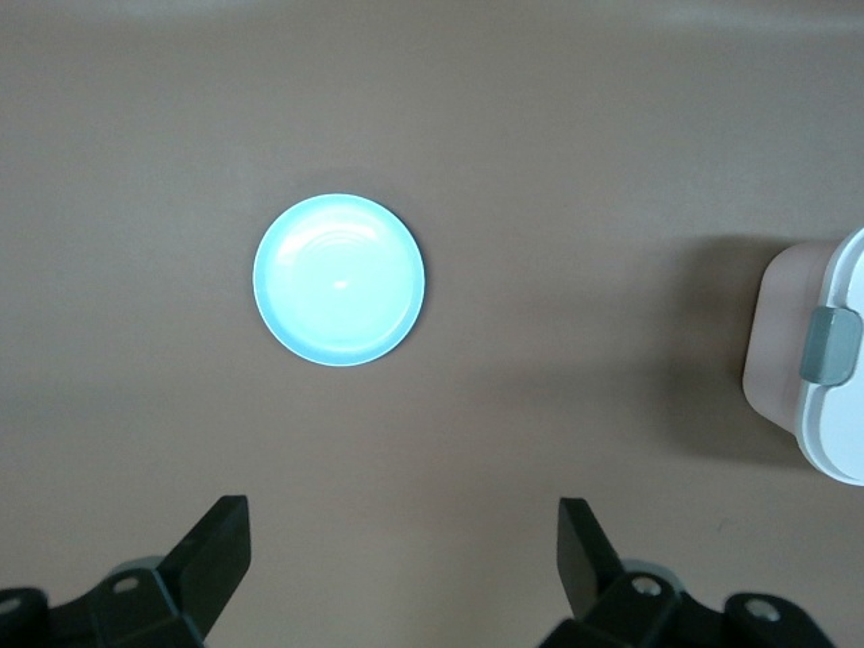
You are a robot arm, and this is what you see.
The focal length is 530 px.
(1) Please find the distance between the blue plate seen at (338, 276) and the gripper's fingertips.
Solution: 0.442m
